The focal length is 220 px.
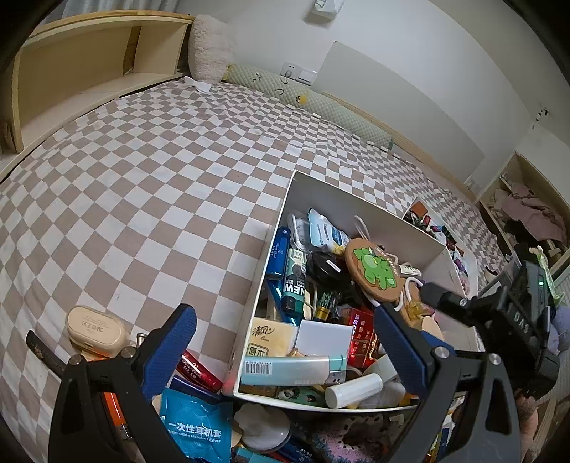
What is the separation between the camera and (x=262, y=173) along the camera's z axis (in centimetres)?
44.1

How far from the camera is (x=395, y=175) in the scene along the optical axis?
0.761m

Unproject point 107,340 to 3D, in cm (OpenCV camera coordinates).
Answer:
(-15.6, 8.5, 13.3)

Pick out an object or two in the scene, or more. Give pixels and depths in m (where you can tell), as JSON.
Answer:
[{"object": "beige earbud case", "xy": [94, 329]}, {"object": "blue packet", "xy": [194, 426]}, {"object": "green pack", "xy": [294, 285], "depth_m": 0.216}, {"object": "box", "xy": [310, 199], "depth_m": 0.297}, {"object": "red tube", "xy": [200, 370], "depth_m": 0.179}, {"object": "checked bed", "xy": [143, 178], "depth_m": 0.306}]

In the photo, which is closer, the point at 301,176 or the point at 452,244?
the point at 301,176

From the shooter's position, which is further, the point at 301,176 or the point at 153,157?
the point at 153,157

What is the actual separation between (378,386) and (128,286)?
0.890ft

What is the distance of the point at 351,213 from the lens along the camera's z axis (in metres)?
0.304

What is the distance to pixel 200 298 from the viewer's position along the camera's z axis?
23.8 cm

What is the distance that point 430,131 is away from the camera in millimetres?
910

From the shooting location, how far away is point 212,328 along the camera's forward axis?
222 millimetres

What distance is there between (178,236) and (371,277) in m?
0.254

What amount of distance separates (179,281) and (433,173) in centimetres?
136.4

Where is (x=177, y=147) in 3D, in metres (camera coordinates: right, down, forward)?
(-0.221, -0.201, 0.388)

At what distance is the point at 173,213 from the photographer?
296 millimetres

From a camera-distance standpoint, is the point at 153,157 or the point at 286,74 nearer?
the point at 153,157

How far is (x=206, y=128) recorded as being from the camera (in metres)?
0.469

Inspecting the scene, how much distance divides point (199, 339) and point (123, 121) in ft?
1.721
